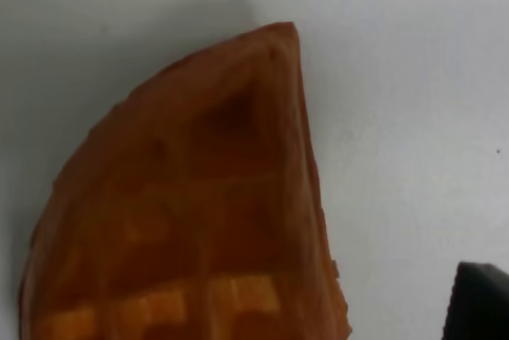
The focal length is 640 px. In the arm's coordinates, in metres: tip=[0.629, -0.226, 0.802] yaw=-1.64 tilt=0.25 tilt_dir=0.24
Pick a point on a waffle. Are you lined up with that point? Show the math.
Waffle: pixel (179, 260)
Going straight down, the gripper lands at: (214, 269)
Error right in the picture ≈ -0.008 m
Error up in the picture ≈ 0.001 m
Picture right, in the arm's axes = (cos(yaw), sin(yaw)) = (cos(-1.64), sin(-1.64)) = (-0.069, -0.998)
Picture up, in the arm's axes = (-sin(yaw), cos(yaw)) = (0.998, -0.069)
Move = error right * picture right + error up * picture up = -0.008 * (-0.069, -0.998) + 0.001 * (0.998, -0.069) = (0.002, 0.008) m
Goal = tip + move = (0.629, -0.226) + (0.002, 0.008) = (0.631, -0.218) m
Length of the move = sqrt(0.002^2 + 0.008^2) = 0.008 m
Lined up (within 0.02 m)? 0.008 < 0.02, so yes
